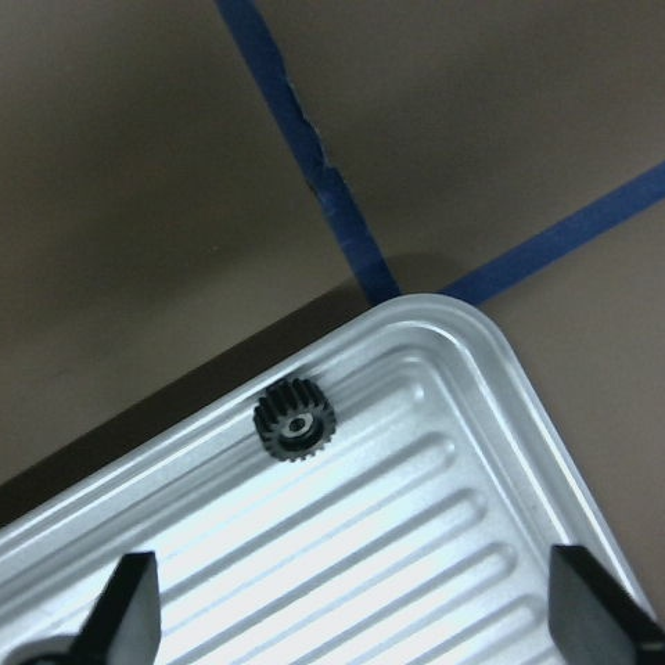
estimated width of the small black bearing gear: 0.8 in
